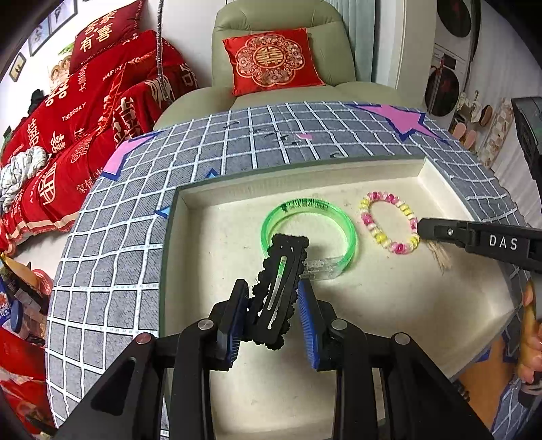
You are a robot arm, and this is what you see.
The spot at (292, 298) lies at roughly 11.8 centimeters from the camera.
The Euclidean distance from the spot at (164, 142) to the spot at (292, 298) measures 35.2 centimeters.
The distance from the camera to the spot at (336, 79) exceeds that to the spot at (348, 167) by 63.8 centimeters.
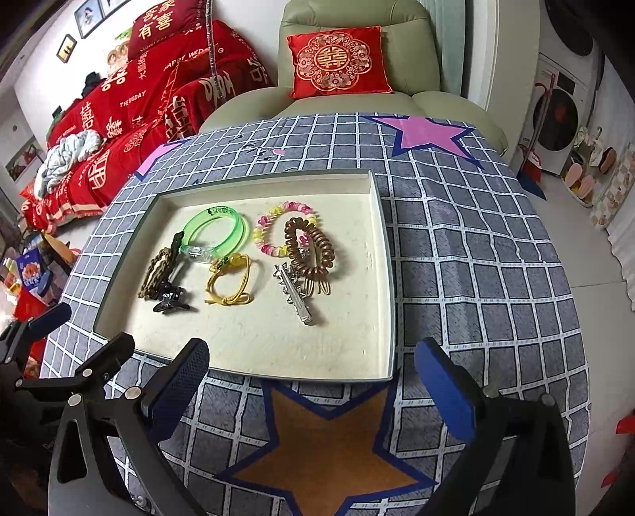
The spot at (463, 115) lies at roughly 50.7 centimeters from the camera.
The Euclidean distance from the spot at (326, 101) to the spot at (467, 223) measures 77.0 centimeters.
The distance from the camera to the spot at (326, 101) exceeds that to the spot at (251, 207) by 45.5 centimeters.
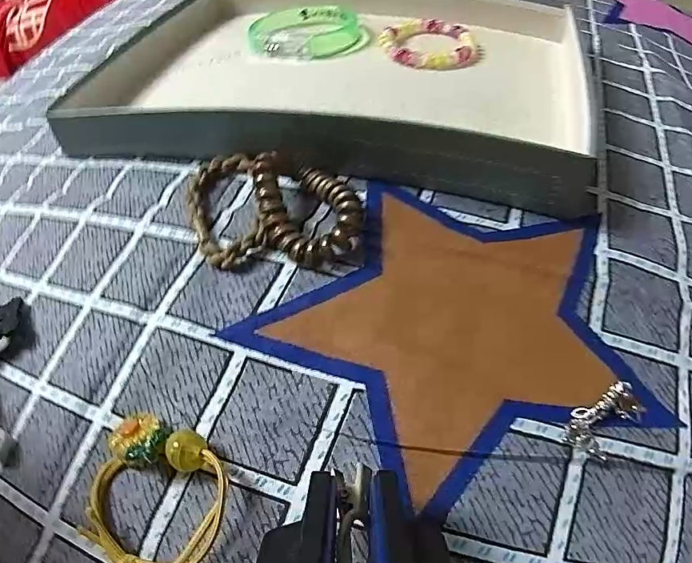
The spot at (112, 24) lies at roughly 43.8 centimeters from the camera.
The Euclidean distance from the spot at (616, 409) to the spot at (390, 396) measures 7.7 centimeters.
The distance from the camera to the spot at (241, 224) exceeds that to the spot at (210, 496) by 7.1 centimeters.
